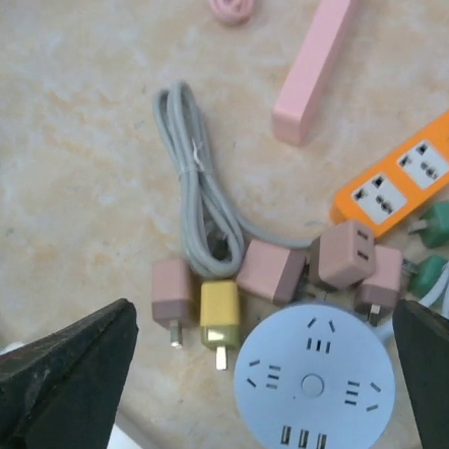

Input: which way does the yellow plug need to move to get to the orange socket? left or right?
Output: Right
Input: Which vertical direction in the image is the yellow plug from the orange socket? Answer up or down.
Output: Down
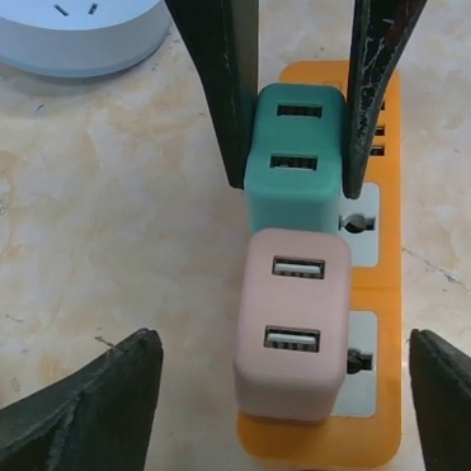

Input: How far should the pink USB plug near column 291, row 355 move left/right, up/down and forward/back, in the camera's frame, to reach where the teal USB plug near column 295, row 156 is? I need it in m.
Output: 0.001 m to the right, then 0.050 m up, then 0.024 m forward
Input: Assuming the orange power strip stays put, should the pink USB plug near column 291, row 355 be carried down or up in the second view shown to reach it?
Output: Down
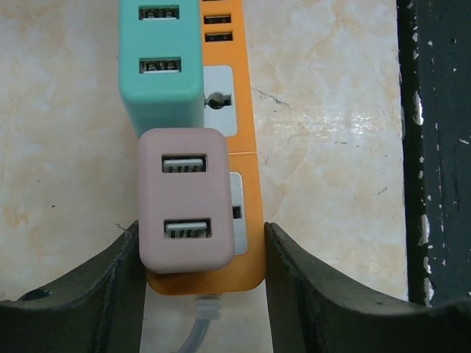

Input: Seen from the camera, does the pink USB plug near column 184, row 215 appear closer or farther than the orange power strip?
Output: Closer
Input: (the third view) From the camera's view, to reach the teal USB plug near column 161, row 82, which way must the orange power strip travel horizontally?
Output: Left
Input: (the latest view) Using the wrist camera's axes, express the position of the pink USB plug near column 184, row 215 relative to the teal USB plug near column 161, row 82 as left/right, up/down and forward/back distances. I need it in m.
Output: 0.007 m to the right, then 0.037 m down, then 0.008 m back
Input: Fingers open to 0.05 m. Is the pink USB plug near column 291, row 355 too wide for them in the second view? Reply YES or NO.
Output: NO
